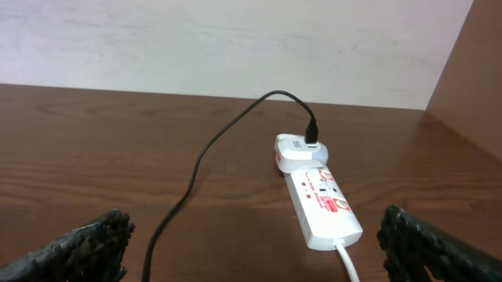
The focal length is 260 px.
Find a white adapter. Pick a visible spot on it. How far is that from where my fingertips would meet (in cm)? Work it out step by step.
Where the fingertips would meet: at (248, 233), depth ≈ 9.5 cm
White adapter: at (330, 224), depth ≈ 27.9 cm
Ahead = object depth - fingertip depth = 27.9 - 9.5 = 18.4 cm
Right of the fingertips ≈ 9.0 cm
Down from the fingertips ≈ 5.8 cm
Straight-line distance = √(ahead² + right² + down²) = √(18.4² + 9.0² + 5.8²) = 21.3 cm
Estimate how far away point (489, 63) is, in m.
0.51
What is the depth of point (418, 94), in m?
0.66
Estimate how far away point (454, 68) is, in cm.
59.2
